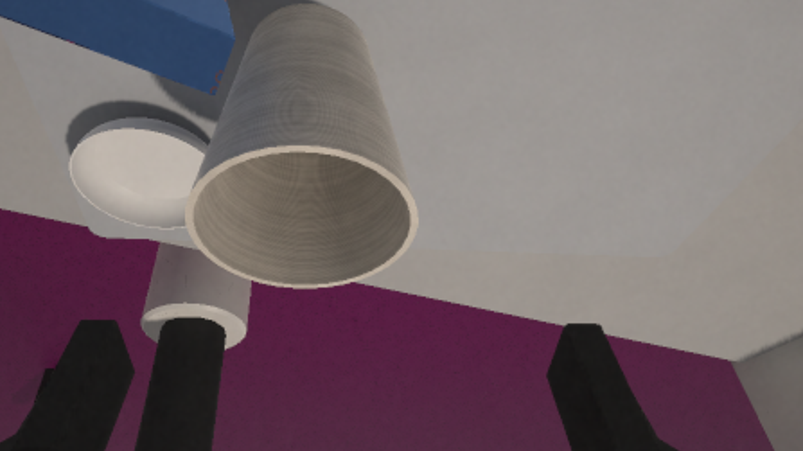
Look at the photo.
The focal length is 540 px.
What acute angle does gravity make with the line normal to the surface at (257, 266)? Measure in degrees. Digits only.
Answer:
82
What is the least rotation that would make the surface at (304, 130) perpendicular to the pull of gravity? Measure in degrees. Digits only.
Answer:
83
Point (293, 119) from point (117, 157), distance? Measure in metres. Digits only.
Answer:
0.18
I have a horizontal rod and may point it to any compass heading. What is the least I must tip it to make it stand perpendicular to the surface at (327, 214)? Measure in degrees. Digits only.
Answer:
7
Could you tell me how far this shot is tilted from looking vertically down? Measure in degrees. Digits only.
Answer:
53
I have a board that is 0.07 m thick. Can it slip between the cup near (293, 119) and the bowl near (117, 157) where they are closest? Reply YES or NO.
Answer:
NO
